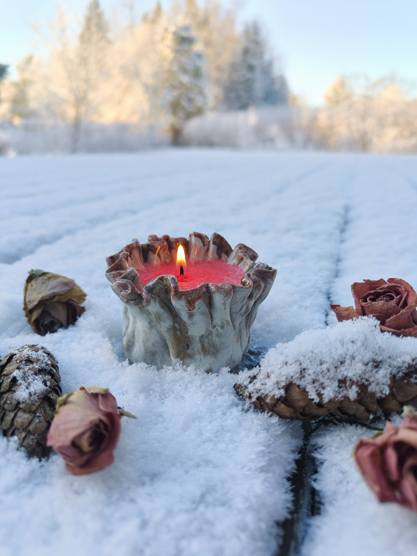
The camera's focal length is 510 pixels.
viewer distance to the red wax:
34 cm.
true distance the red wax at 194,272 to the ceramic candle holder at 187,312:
7 cm.
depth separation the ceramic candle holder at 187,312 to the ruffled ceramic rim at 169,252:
8 cm.
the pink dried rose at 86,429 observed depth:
23 cm.
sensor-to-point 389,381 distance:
25 cm.
